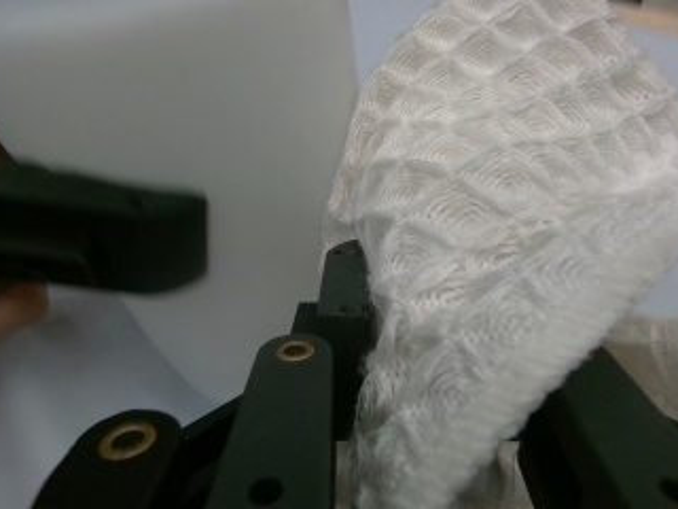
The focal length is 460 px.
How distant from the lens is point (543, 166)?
79mm

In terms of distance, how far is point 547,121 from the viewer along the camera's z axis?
8.3 centimetres

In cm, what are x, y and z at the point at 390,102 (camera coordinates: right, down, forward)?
(1.1, -3.3, 10.0)

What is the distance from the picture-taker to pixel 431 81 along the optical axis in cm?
9.3

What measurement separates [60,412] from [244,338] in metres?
0.084

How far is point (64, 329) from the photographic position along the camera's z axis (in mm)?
213

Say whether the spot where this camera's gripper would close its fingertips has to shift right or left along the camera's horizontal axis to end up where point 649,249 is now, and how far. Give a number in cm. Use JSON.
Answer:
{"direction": "right", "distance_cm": 3.0}

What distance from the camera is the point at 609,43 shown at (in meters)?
0.086

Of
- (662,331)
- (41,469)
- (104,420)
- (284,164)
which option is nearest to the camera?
(104,420)

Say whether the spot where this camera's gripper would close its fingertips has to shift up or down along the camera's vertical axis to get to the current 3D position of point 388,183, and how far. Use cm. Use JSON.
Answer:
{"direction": "up", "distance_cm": 2.0}

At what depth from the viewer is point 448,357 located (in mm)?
67

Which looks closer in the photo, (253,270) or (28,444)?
(253,270)

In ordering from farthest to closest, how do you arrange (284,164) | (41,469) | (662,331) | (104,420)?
(41,469) > (284,164) > (662,331) > (104,420)

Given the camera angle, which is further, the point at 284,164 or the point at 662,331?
the point at 284,164

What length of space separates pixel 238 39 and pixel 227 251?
60 millimetres

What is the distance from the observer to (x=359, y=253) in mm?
107

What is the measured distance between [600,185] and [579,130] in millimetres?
11

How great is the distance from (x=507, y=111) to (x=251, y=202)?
0.251ft

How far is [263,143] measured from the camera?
0.127m

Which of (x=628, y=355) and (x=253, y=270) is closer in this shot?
(x=628, y=355)

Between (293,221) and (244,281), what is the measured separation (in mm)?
29

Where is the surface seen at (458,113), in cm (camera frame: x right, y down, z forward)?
(2.4, -2.8, 8.9)

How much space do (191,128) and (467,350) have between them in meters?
0.091

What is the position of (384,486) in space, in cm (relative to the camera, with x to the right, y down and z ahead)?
(0.7, 3.4, 6.7)

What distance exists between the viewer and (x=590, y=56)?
0.280 ft

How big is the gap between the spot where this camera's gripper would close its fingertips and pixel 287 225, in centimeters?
3.8

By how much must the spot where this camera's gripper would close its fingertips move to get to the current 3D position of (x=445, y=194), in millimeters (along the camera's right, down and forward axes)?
(3, -17, -29)
